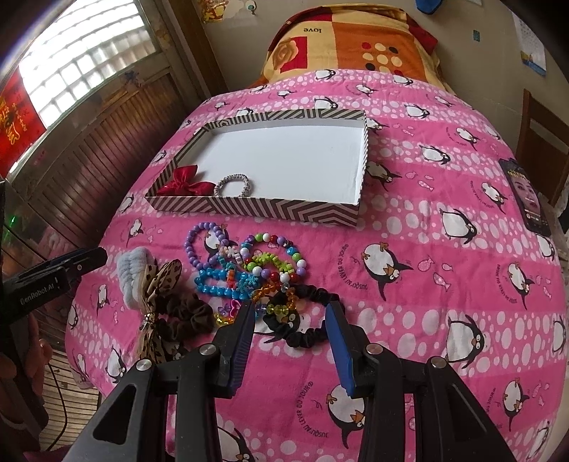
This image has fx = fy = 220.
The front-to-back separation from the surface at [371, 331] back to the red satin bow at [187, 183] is 14.2 centimeters.
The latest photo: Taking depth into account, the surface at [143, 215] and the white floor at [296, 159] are 28.7 centimeters apart.
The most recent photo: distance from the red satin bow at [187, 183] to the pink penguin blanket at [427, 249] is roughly 34.7 centimeters
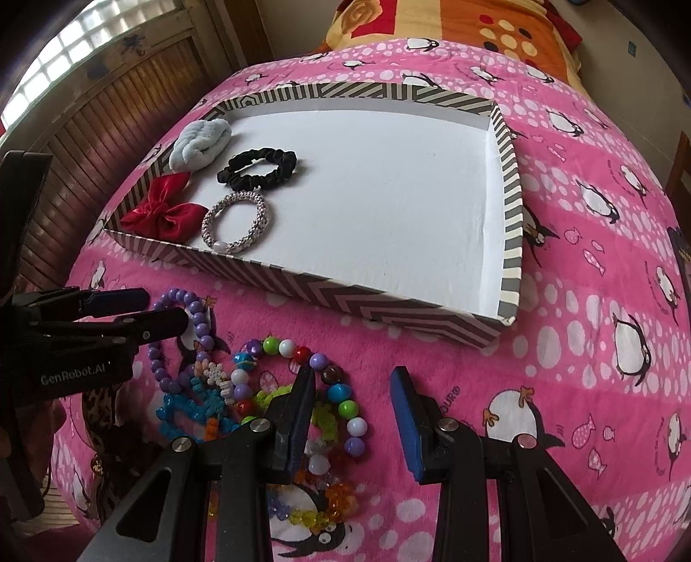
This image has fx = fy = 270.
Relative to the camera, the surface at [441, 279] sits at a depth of 13.9 centimeters.
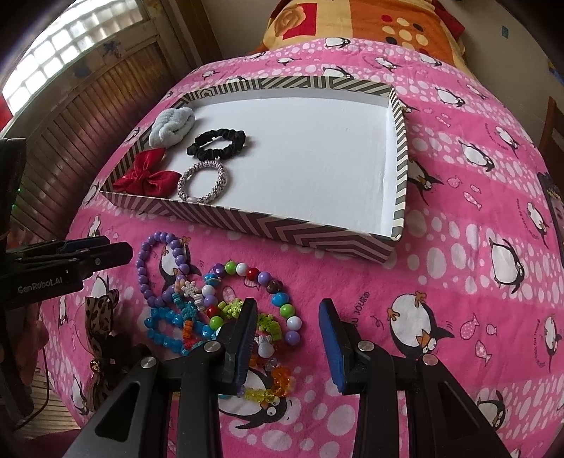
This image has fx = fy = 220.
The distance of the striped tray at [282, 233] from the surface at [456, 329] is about 14.2 centimeters.
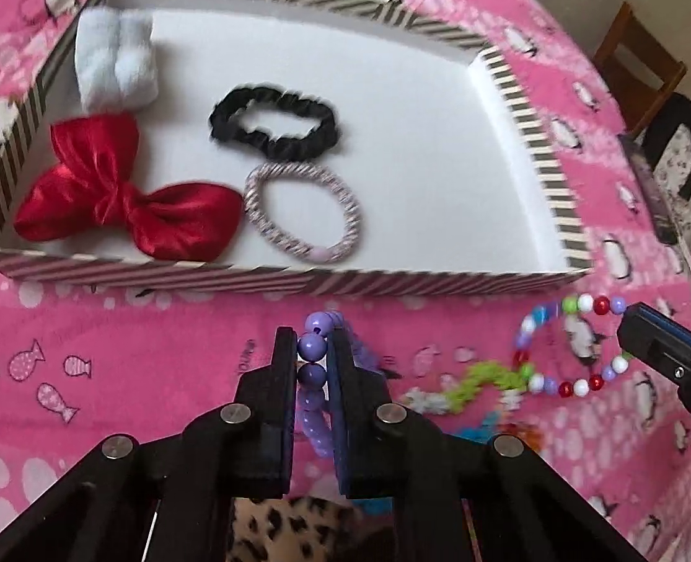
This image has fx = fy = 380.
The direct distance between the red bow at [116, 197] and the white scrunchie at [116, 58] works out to 8.3 centimeters.
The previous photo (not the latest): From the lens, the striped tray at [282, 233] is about 14.2 centimeters away.
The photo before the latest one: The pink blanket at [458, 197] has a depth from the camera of 15.0 centimeters.
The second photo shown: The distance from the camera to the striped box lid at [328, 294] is 11.9 centimeters.
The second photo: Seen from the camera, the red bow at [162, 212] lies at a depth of 17.9 centimeters.
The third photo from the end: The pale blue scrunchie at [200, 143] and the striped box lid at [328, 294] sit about 22.2 centimeters from each other.
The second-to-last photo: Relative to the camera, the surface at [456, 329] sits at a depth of 10.8 centimeters.
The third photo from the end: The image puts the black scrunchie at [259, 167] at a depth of 20.6 centimeters.
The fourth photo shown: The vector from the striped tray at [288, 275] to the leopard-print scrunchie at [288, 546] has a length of 10.4 centimeters.
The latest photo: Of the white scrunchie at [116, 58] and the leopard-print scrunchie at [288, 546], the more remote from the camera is the white scrunchie.
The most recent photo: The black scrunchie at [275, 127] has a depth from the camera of 20.7 centimeters.
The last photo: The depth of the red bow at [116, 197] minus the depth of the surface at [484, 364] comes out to -6.2 centimeters.
